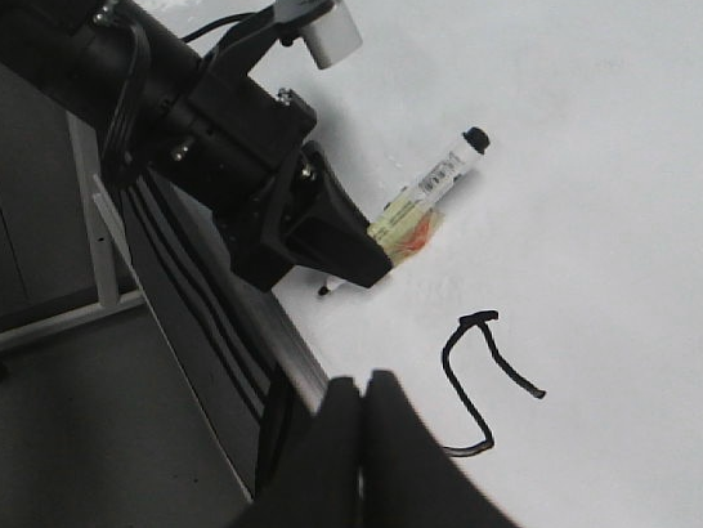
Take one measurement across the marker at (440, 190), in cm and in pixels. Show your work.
Physical size ≈ 8.0 cm
Edge pixels: (383, 248), (489, 142)
Size in the image = √((489 − 383)² + (248 − 142)²) = 150 px
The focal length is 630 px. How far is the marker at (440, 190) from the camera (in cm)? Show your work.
Distance from the camera = focal length × physical size / size in the image = 630 × 8.0 / 150 = 33.6 cm
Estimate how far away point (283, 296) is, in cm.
39.1
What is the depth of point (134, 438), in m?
1.186
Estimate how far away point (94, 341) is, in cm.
128.2
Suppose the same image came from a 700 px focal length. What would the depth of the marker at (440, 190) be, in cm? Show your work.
Distance from the camera = focal length × physical size / size in the image = 700 × 8.0 / 150 = 37.3 cm
